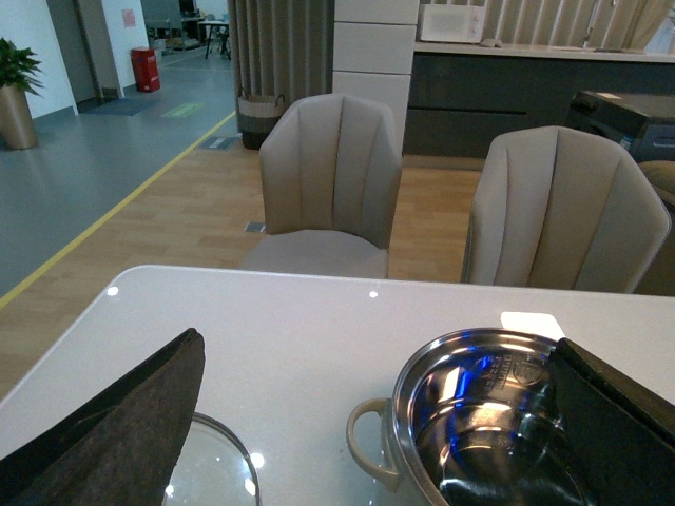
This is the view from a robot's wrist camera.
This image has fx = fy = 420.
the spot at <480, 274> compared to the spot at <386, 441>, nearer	the spot at <386, 441>
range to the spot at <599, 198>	104.0 centimeters
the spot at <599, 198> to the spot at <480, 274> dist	34.2 centimeters
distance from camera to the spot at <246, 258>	137.9 centimeters
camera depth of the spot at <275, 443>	47.4 centimeters
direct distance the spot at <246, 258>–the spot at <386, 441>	110.1 centimeters
